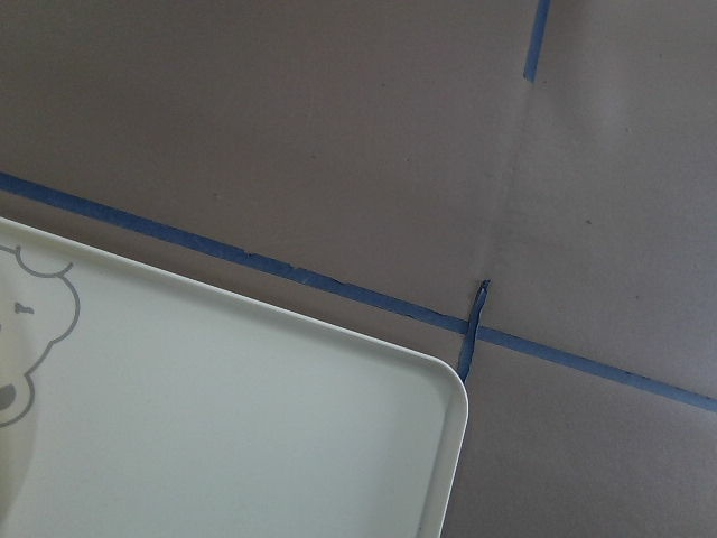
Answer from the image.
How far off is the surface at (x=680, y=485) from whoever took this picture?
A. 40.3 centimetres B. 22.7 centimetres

A

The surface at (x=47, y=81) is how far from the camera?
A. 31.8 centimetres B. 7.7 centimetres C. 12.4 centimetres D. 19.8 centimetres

A

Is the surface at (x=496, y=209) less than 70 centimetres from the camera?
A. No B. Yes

B

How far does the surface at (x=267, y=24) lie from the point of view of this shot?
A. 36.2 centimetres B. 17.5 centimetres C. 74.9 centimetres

A

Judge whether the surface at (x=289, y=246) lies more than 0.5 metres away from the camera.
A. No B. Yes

A

